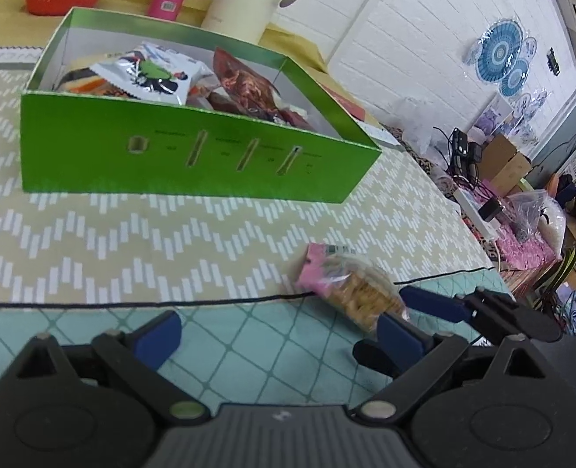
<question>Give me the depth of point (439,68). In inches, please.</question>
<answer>about 37.0 in</answer>
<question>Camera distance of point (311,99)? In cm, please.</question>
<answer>about 34.5 cm</answer>
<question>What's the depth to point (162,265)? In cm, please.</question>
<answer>about 17.3 cm</answer>
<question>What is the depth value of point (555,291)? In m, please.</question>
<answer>about 1.177 m</answer>
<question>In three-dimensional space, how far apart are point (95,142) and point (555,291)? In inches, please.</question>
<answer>about 70.0 in</answer>
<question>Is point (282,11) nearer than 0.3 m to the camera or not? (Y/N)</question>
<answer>N</answer>
